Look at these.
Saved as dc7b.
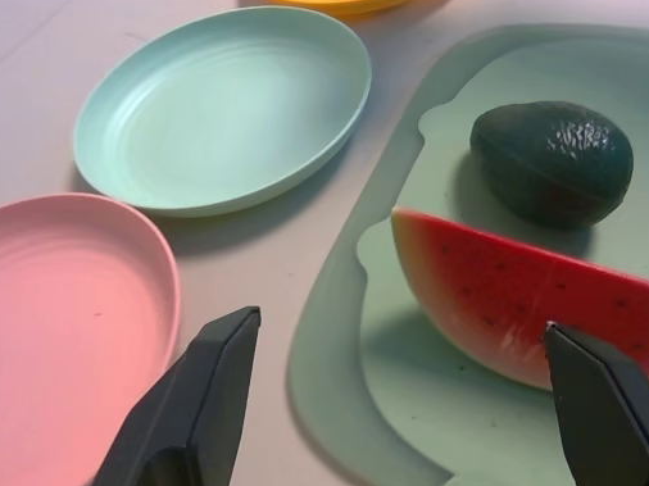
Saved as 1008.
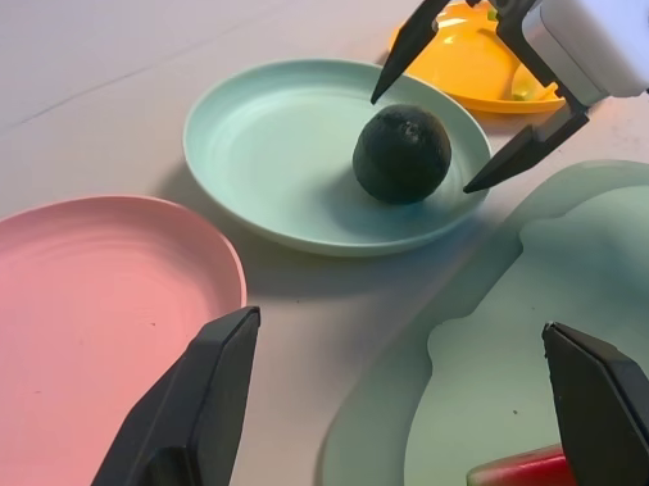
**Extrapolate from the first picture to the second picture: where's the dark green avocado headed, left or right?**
Left.

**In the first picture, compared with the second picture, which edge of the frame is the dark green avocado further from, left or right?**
Left.

